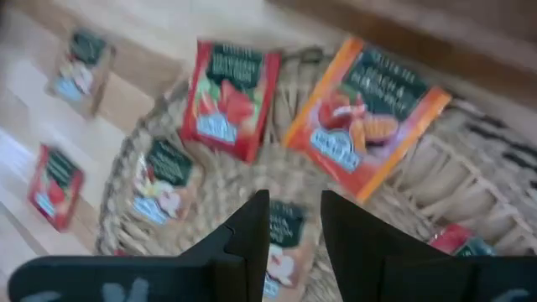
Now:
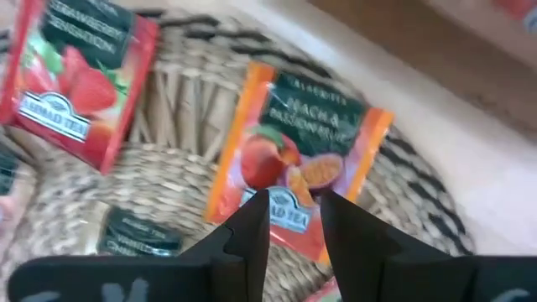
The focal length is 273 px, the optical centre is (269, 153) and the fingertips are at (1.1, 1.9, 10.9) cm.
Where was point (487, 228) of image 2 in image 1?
out of view
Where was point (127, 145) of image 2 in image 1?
[262, 145]
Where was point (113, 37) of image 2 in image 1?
[251, 69]
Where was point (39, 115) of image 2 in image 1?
[206, 130]
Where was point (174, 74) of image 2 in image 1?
[293, 89]
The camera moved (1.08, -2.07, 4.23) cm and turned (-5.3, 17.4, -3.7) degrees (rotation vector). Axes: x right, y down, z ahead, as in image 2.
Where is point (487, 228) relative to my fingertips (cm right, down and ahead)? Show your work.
Match in image 1: out of view, so can't triangulate
Estimated depth ≈ 13.0 cm
Right of the camera ≈ 10.6 cm
Down from the camera ≈ 3.6 cm
From the fingertips = (right, down, depth) - fingertips = (10.6, 3.6, 13.0) - (1.1, 1.9, 10.9) = (9.5, 1.7, 2.1) cm
Between the fingers? no
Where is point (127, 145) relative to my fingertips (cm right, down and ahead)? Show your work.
Match in image 1: (262, 145)
Lens distortion: small
Without the rotation = (262, 145) rotated by (5.3, -17.4, 3.7) degrees = (177, 115)
Disparity in x = 177 - 127 = 50 px
Pixels from centre = 177 - 269 = -92 px
Depth = (focal length × move right - pixels from centre × move ahead) / disparity = (273 × 1.08 - (-92) × 4.23) / 50 = (294.84 - (-389.16)) / 50 = 684 / 50 = 13.7 cm
Right of the camera = (x - centre x) × depth / focal length = (127 - 269) × 13.7 / 273 = -7.1 cm
Down from the camera = (y - centre y) × depth / focal length = (145 - 153) × 13.7 / 273 = -0.4 cm
From the fingertips = (right, down, depth) - fingertips = (-7.1, -0.4, 13.7) - (1.1, 1.9, 10.9) = (-8.2, -2.3, 2.8) cm
Between the fingers? no
